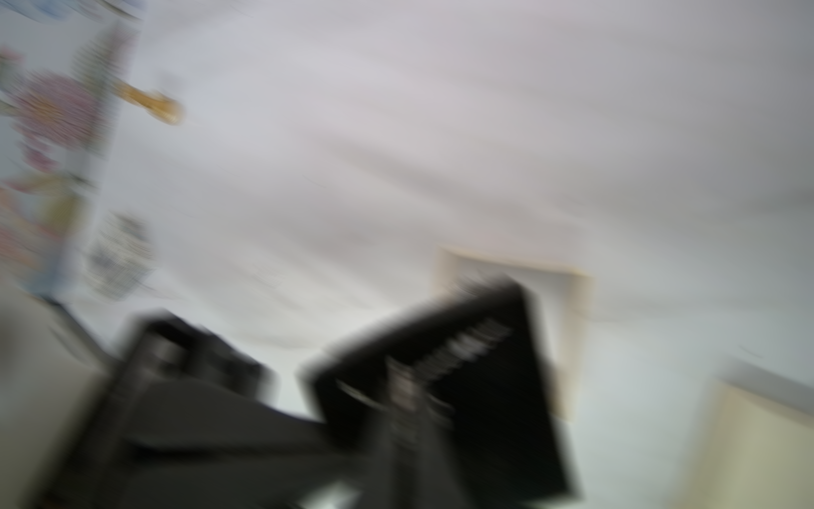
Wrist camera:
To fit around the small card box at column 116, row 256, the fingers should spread 0.094 m.
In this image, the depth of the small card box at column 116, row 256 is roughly 0.355 m.
